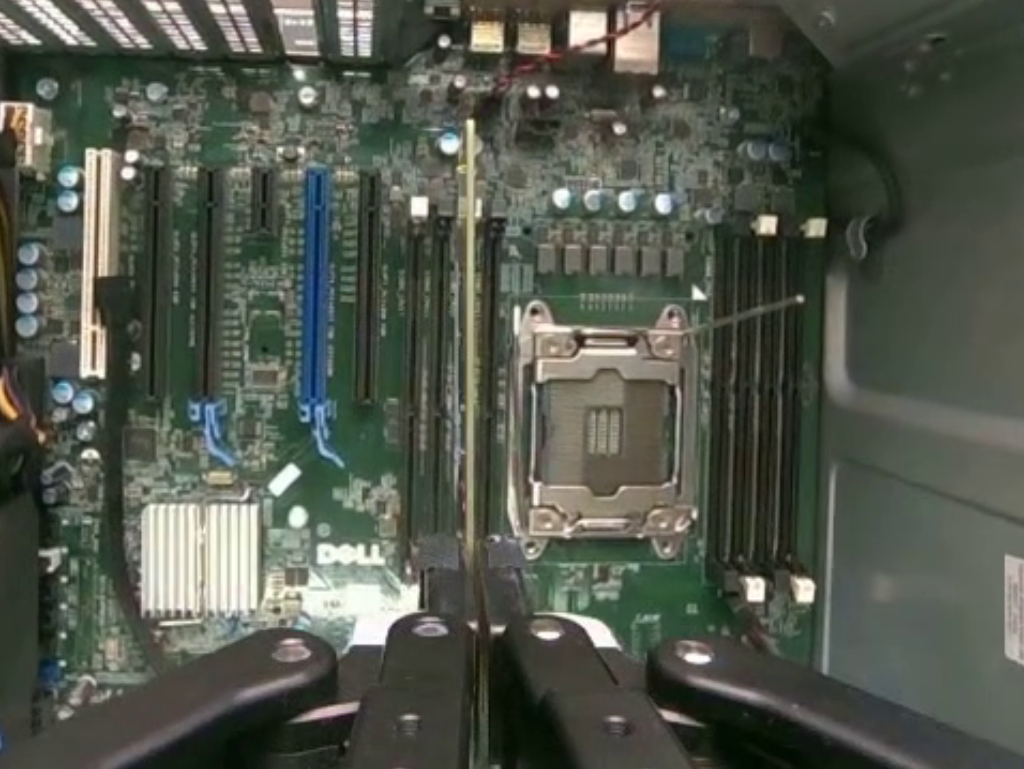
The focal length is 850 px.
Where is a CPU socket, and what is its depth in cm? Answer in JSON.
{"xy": [605, 395], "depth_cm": 33.5}
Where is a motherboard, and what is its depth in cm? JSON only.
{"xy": [305, 281], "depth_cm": 32.0}
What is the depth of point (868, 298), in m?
0.322
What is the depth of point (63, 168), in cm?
32.3
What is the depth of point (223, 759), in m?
0.090
